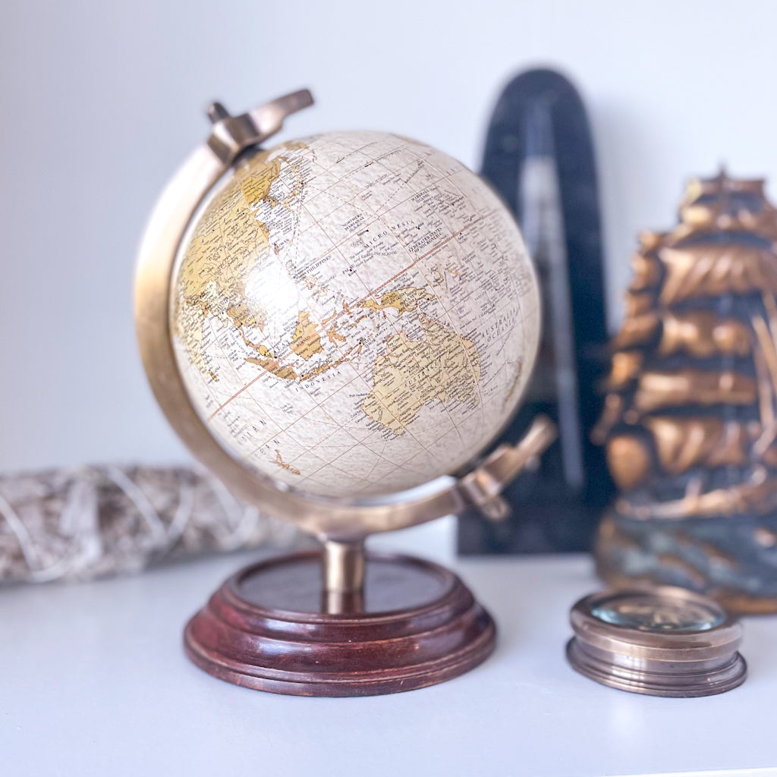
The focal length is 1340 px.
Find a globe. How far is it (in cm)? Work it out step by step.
Location: (353, 316)
Endpoints: (213, 191), (495, 433)
Size in pixels = sqrt((495 - 213)^2 + (433 - 191)^2) = 372 px
Real size: about 12.2 cm
Distance = focal length * real size / size in pixels = 1340 * 12.2 / 372 = 43.9 cm
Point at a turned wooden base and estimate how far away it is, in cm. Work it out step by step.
Location: (347, 641)
Endpoints: (184, 634), (494, 627)
Size in pixels = sqrt((494 - 184)^2 + (634 - 627)^2) = 310 px
Real size: about 10.7 cm
Distance = focal length * real size / size in pixels = 1340 * 10.7 / 310 = 46.3 cm
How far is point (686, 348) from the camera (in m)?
0.547
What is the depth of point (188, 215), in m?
0.489
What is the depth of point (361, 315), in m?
0.424
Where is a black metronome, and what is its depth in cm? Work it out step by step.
Location: (571, 314)
Endpoints: (552, 73), (552, 551)
Size in pixels = 551 - 73 = 478 px
Real size: about 21.5 cm
Distance = focal length * real size / size in pixels = 1340 * 21.5 / 478 = 60.3 cm
